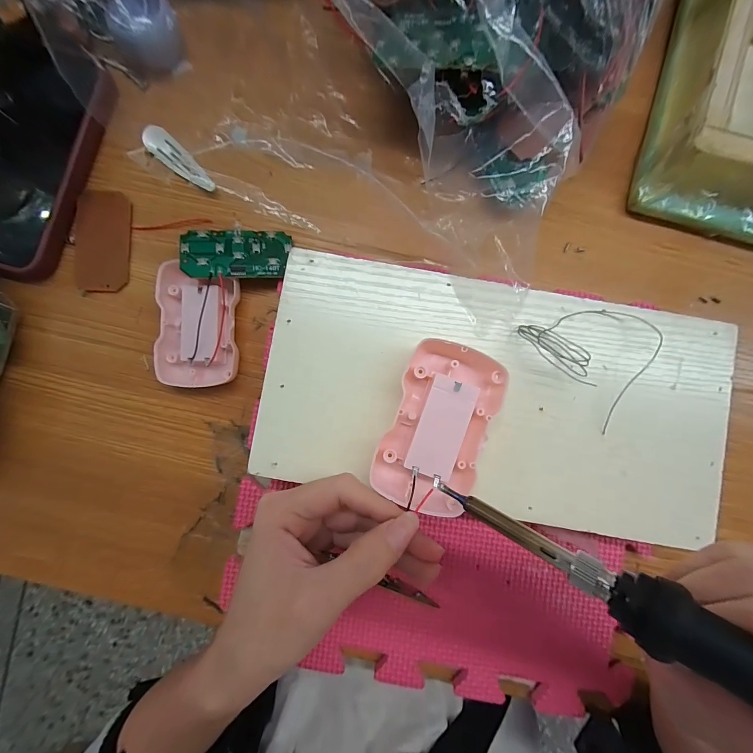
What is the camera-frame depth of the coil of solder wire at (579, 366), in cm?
18.4
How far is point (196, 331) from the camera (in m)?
0.221
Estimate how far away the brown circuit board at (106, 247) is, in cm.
24.3
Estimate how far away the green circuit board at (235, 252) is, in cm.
23.0
